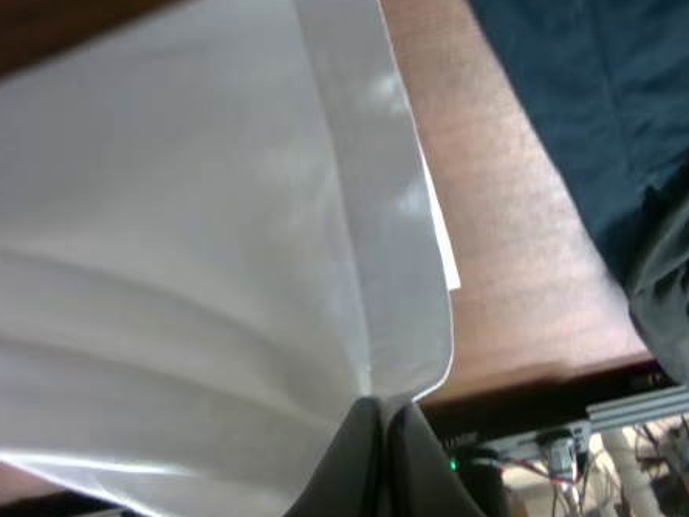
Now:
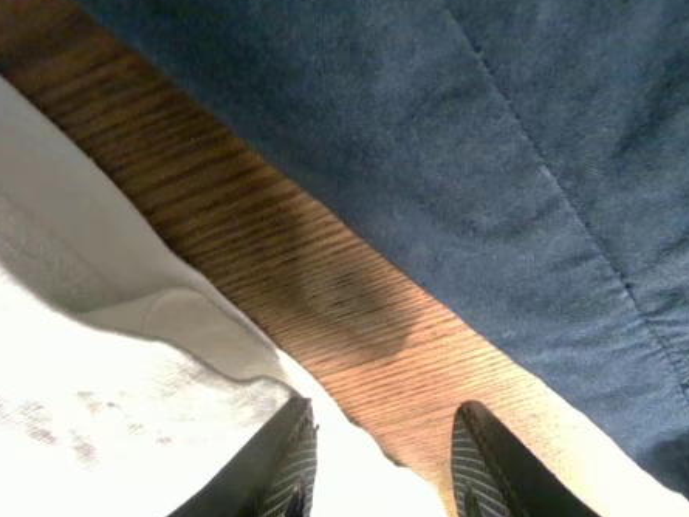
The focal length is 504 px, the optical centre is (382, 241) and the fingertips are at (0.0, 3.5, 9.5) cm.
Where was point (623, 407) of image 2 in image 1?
[595, 182]
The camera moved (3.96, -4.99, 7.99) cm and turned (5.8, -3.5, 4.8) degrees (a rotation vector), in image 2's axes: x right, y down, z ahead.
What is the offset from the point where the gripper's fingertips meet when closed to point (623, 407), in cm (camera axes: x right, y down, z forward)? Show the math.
Same point in image 1: (595, 182)
Lens distortion: small
Corrected for the turn = (595, 182) rotated by (-5.8, 3.5, -4.8) degrees = (627, 213)
Parallax in y = 213 − 407 = -194 px
Pixels from centre = 213 − 241 = -28 px
Depth = (focal length × move down − pixels from centre × move ahead) / parallax = (504 × (-4.99) − (-28) × 7.99) / (-194) = (-2514.96 − (-223.72)) / (-194) = -2291.24 / (-194) = 11.8 cm
Right of the camera = (x − centre x) × depth / focal length = (623 − 382) × 11.8 / 504 = 5.6 cm
Down from the camera = (y − centre y) × depth / focal length = (407 − 241) × 11.8 / 504 = 3.9 cm
From the fingertips = (right, down, depth) − fingertips = (5.6, 3.9, 11.8) − (0.0, 3.5, 9.5) = (5.6, 0.4, 2.3) cm
Between the fingers? no
